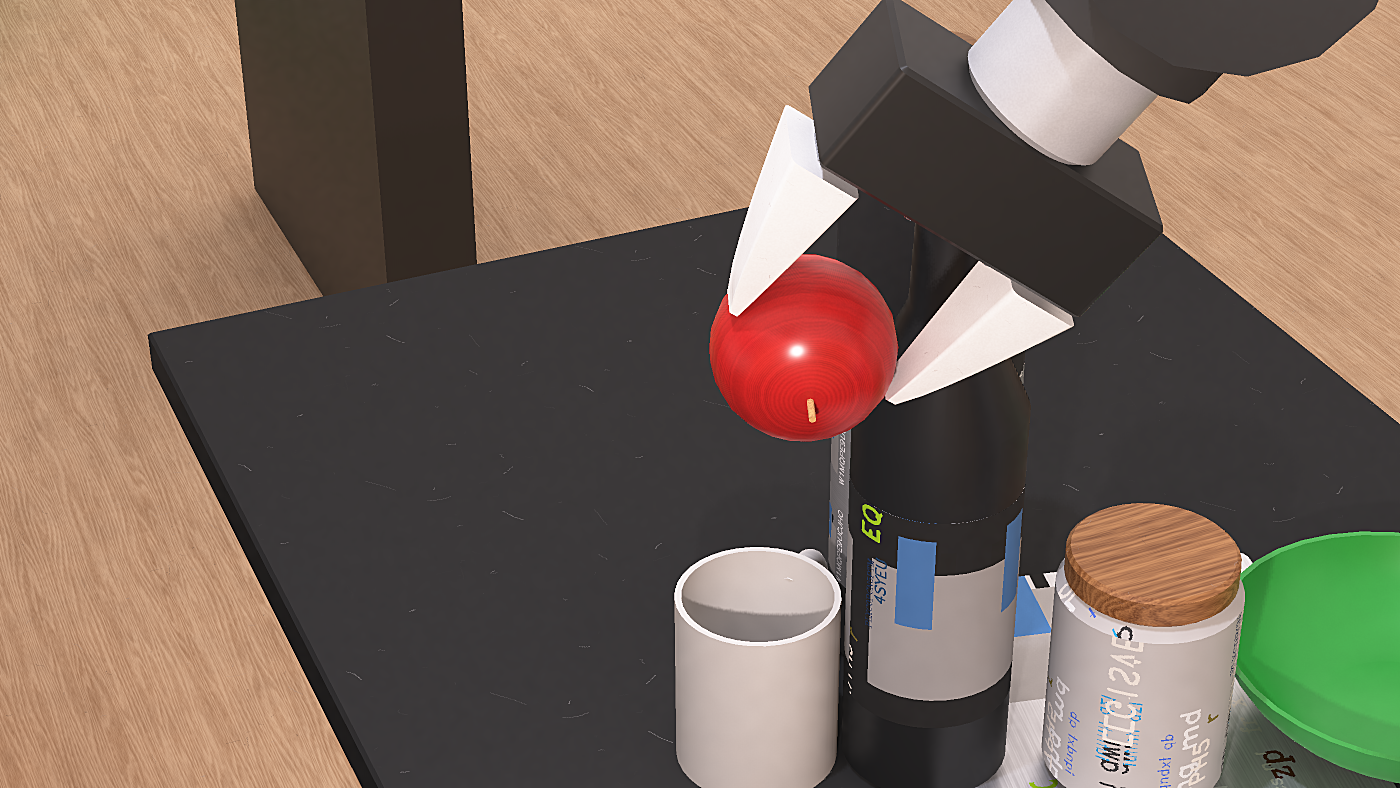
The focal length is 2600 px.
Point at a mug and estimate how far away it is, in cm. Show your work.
Position in the image: (757, 686)
Opposite edges: (675, 667), (838, 667)
Span in pixels = 838 − 675 = 163 px
Real span ≈ 7.3 cm
Distance = focal length × real span / span in pixels = 2600 × 7.3 / 163 = 116.4 cm
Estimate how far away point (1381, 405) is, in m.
3.075
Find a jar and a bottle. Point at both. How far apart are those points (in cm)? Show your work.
Jar: pixel (1143, 650), depth ≈ 110.8 cm
Bottle: pixel (934, 562), depth ≈ 110.4 cm
Difference in the image plane ≈ 9.7 cm
Depth difference = 110.8 − 110.4 = 0.4 cm
Total distance = √(difference in the image plane² + depth difference²) = √(9.7² + 0.4²) = 9.7 cm
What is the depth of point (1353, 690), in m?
1.230
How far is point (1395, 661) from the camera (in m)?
1.249
